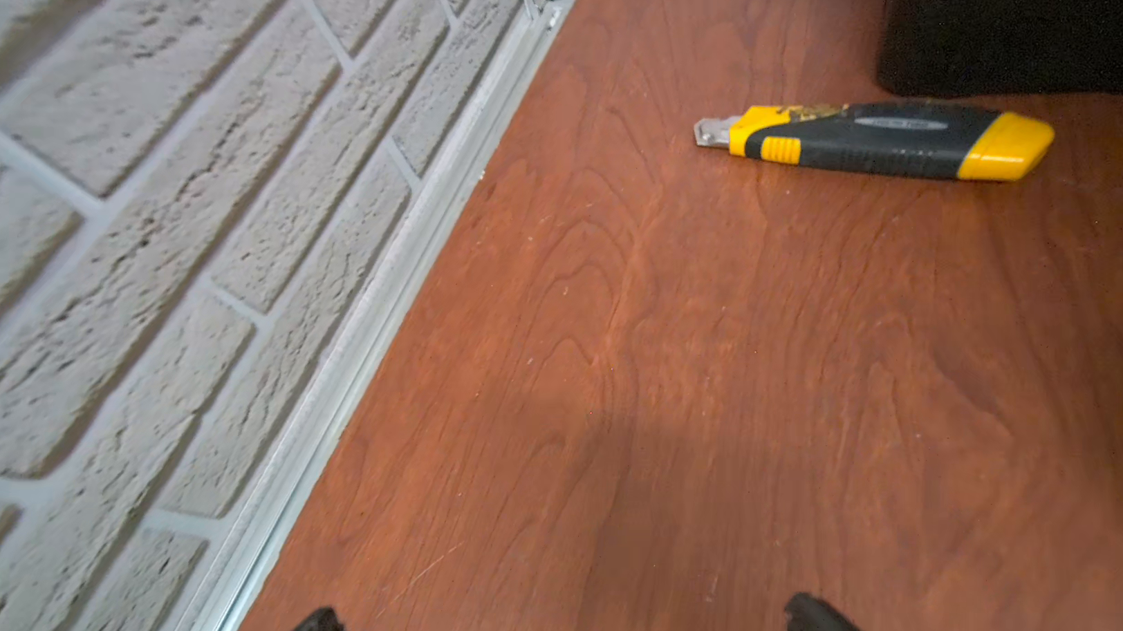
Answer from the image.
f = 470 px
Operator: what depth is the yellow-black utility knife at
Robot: 0.22 m
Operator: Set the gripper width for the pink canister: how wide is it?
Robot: I can't see the pink canister here.
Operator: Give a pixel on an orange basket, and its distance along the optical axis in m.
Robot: I can't tell, because I don't see any orange basket.
